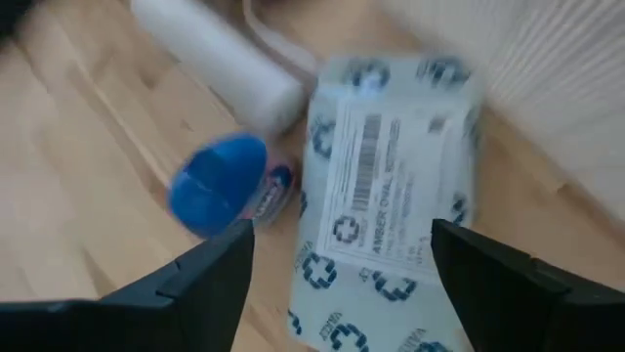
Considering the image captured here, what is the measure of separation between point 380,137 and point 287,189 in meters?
0.081

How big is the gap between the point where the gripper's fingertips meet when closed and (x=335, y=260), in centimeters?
9.0

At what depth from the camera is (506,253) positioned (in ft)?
0.254

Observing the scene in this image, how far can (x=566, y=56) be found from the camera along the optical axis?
0.203 metres

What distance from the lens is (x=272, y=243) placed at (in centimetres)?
25.2

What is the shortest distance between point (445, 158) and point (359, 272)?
0.083m

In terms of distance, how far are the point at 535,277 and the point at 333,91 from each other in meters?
0.166

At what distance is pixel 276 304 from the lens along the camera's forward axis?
0.247 m

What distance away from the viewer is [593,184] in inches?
7.76

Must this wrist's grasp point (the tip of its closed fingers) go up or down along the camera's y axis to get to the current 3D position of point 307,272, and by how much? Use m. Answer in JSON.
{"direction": "down", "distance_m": 0.041}

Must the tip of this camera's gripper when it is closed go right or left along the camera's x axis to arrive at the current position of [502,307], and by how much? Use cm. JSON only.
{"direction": "right", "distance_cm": 3.2}

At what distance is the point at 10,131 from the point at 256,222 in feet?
1.059

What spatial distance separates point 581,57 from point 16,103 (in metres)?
0.510

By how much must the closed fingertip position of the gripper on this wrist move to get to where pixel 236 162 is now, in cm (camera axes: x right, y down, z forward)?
(-5.6, -2.8, 7.2)

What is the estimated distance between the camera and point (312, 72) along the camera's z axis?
0.832 feet

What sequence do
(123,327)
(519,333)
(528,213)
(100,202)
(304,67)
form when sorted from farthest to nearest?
(100,202), (304,67), (528,213), (519,333), (123,327)

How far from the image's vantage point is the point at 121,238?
28.9cm

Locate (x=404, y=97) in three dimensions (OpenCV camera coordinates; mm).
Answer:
(53, -49, 192)

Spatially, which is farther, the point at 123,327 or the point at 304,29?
the point at 304,29

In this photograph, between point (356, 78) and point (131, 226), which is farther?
point (131, 226)

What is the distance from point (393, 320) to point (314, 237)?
67 mm

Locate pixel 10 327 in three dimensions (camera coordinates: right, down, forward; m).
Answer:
(-0.034, 0.017, 0.035)

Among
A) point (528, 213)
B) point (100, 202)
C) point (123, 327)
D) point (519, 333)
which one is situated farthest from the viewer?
point (100, 202)

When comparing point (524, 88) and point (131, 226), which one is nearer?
point (524, 88)

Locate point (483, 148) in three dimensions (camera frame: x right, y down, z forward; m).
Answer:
(0.116, -0.021, 0.219)

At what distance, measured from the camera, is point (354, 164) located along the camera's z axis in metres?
0.196

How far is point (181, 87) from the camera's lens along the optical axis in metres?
0.285
